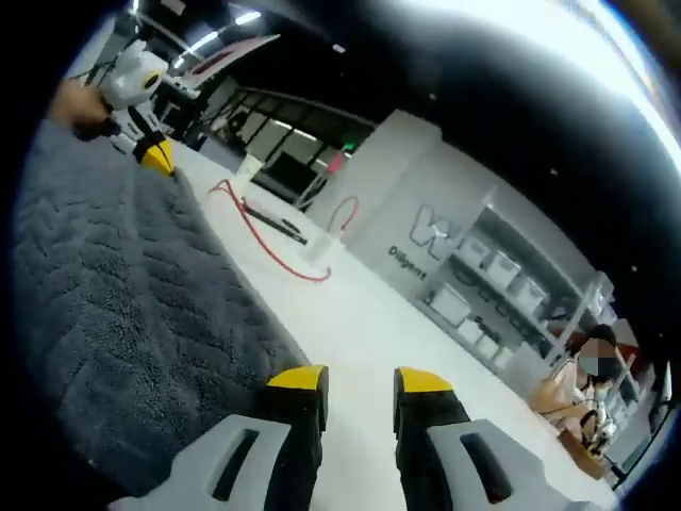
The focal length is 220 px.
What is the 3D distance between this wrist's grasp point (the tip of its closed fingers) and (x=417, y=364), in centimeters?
11.1

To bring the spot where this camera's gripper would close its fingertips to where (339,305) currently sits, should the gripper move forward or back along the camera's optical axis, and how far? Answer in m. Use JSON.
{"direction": "forward", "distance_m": 0.129}

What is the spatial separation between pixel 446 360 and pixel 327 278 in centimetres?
20.7

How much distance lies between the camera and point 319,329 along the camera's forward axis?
0.181 m

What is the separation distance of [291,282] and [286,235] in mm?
207

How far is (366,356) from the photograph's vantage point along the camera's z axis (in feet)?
0.591

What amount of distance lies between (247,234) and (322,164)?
3677 mm

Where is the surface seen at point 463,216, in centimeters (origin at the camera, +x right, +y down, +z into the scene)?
(121.6, -53.9, 225.7)

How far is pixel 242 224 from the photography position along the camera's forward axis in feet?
1.068

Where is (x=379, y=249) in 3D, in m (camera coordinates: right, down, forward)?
(0.291, -0.177, 2.560)

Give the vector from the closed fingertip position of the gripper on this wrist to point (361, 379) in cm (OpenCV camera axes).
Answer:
(-0.6, 2.5, 1.7)

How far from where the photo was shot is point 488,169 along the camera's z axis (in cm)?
215.1

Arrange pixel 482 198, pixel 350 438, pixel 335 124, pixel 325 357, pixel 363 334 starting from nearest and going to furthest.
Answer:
pixel 350 438, pixel 325 357, pixel 363 334, pixel 482 198, pixel 335 124

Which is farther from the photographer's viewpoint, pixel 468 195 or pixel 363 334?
pixel 468 195

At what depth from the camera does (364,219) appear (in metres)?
2.567

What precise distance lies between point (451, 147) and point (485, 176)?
20.96 inches

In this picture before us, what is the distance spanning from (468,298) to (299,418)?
2254 millimetres

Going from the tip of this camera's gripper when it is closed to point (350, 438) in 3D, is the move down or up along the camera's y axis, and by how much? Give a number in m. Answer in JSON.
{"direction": "down", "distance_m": 0.032}

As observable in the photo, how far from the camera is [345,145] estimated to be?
3.408 meters

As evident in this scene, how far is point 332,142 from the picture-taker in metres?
3.476

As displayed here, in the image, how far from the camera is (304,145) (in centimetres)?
366.3

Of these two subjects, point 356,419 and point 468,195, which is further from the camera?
point 468,195

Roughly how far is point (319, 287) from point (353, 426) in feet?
0.620

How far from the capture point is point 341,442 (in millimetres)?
84

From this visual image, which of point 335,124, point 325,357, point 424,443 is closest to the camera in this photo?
point 424,443

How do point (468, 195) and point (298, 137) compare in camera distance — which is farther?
point (298, 137)

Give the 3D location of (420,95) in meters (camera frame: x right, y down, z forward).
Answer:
(0.806, -2.048, 2.058)
